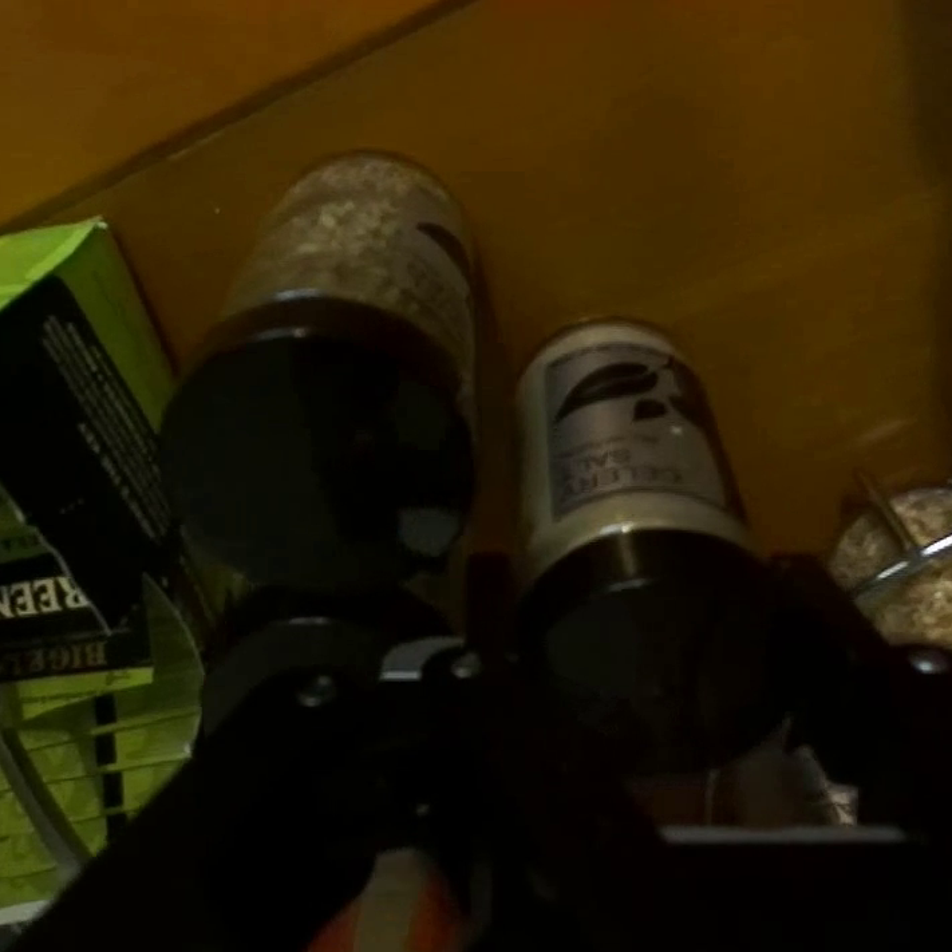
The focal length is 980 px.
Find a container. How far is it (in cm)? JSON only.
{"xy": [642, 573], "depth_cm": 14.6}
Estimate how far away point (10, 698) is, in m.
0.206
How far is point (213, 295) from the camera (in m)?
0.217
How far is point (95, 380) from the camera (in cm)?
18.5
